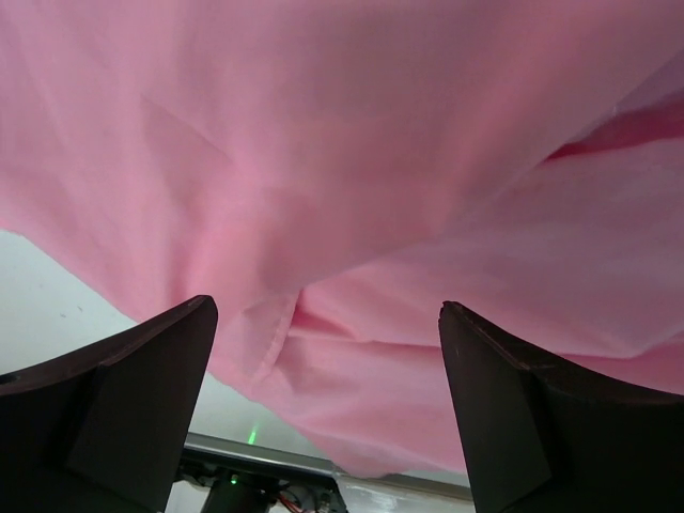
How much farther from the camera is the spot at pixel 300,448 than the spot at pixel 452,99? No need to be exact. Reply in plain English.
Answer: Behind the spot at pixel 452,99, at a greater camera distance, sits the spot at pixel 300,448, by 221 mm.
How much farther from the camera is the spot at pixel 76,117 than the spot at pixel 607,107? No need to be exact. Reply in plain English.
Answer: Behind the spot at pixel 607,107, at a greater camera distance, sits the spot at pixel 76,117, by 56 mm.
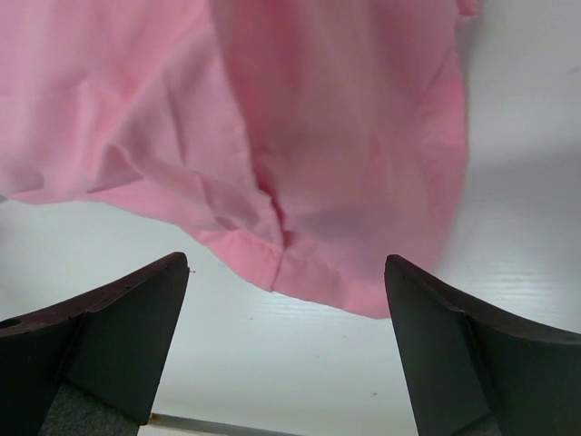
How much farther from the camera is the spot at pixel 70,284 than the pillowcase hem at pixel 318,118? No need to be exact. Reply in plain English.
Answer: Behind the pillowcase hem at pixel 318,118, at a greater camera distance, sits the spot at pixel 70,284, by 294 mm.
